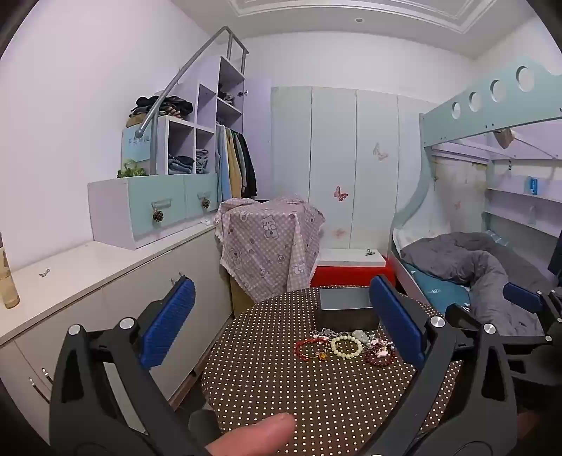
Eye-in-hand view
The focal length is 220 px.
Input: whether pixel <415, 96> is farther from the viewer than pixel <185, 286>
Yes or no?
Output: yes
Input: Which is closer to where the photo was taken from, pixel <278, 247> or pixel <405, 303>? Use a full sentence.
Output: In the depth comparison of pixel <278, 247> and pixel <405, 303>, the closer one is pixel <405, 303>.
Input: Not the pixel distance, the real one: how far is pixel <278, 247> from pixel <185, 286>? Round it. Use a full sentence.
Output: The real-world distance between pixel <278, 247> and pixel <185, 286> is approximately 1.1m.
